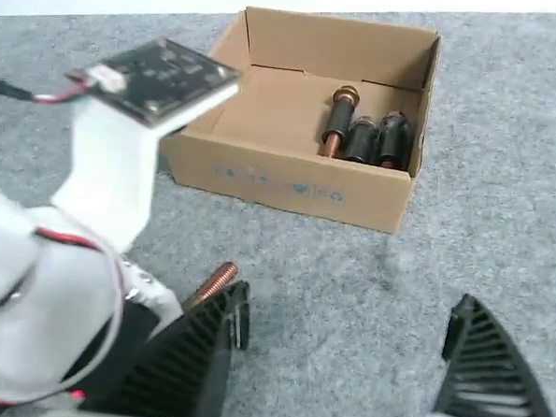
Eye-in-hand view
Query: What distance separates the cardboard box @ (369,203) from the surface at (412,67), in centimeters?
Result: Approx. 14.6 centimeters.
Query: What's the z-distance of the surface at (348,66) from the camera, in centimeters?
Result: Approx. 35.0 centimeters.
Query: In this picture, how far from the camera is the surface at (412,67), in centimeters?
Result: Approx. 33.1 centimeters.
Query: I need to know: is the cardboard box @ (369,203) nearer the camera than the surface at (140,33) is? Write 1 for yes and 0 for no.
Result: 1
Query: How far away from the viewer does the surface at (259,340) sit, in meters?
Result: Approx. 0.221 meters.
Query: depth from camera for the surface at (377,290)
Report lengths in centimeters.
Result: Approx. 23.7 centimeters.
